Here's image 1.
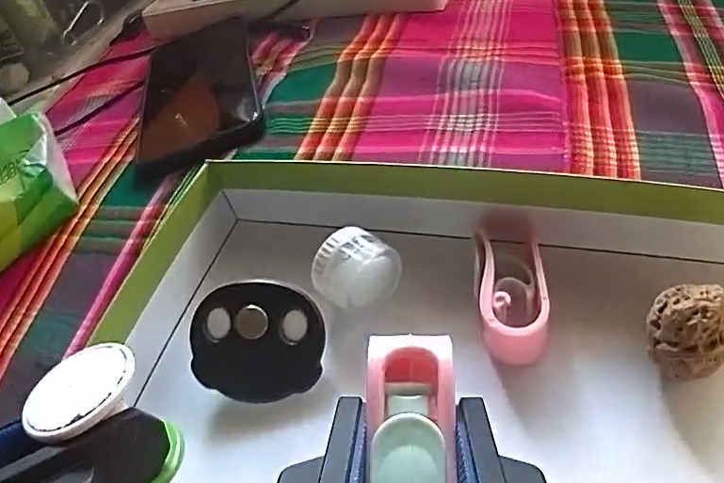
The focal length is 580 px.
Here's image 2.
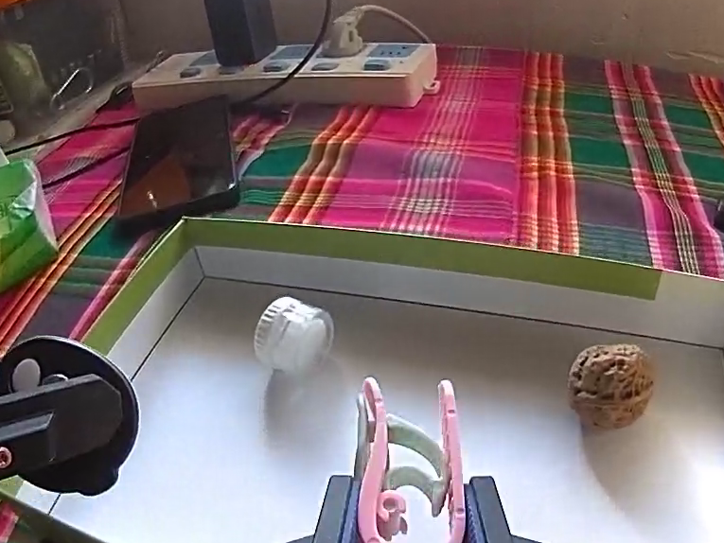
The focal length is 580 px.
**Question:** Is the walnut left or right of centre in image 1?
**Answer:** right

